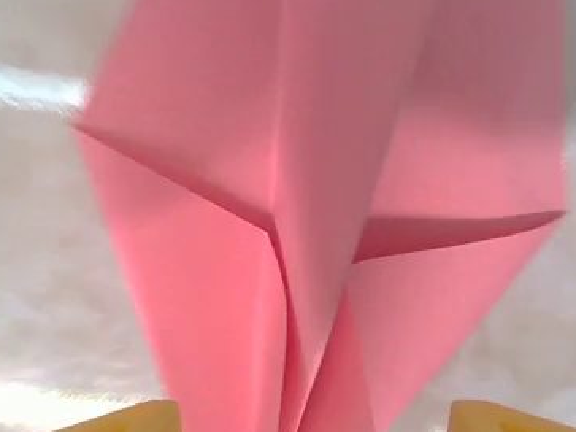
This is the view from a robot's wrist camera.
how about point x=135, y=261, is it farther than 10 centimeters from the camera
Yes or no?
Yes.
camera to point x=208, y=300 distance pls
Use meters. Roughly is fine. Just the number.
0.15
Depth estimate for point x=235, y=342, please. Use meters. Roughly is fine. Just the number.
0.15
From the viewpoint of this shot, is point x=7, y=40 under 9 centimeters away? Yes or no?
No.
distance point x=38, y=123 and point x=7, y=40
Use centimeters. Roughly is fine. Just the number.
2
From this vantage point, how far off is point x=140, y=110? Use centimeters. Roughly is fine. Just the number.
14
